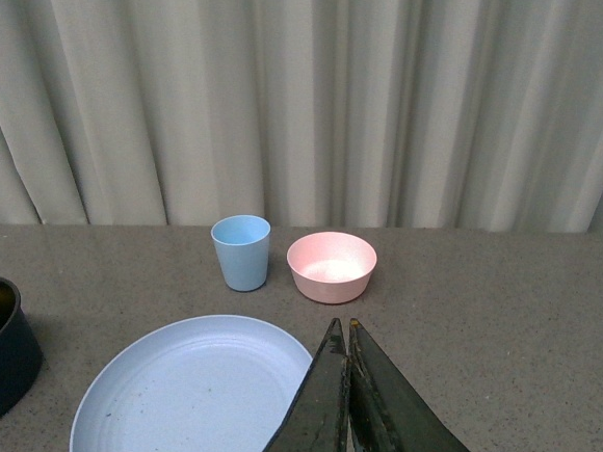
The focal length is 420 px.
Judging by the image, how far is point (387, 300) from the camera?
53.7cm

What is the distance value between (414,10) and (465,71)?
11.0 centimetres

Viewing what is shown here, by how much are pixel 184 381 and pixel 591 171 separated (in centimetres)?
66.1

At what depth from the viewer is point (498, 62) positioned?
611mm

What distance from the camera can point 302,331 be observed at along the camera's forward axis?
1.598ft

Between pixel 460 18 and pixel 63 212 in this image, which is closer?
pixel 460 18

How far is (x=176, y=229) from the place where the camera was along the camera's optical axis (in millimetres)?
708

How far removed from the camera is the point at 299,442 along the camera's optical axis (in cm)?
6.2

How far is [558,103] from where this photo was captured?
0.62m

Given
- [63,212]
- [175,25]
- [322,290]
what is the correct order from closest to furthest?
[322,290] < [175,25] < [63,212]

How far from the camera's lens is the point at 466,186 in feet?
2.32

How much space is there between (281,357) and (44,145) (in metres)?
0.51

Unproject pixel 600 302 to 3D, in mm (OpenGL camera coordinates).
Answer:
(388, -100, -532)

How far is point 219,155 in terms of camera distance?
642 millimetres

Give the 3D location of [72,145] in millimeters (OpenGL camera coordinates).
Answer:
(-370, 129, -666)

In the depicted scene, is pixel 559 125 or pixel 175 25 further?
pixel 559 125

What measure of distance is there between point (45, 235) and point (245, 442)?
21.41 inches

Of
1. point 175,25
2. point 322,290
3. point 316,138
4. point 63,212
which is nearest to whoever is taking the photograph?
point 322,290

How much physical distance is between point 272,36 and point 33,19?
33.4cm

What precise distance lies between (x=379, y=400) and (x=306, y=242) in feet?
1.70

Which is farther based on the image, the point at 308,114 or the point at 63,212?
the point at 63,212

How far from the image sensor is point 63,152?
667 millimetres

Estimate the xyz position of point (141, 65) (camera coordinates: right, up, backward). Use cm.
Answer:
(-23.2, 23.3, -60.4)
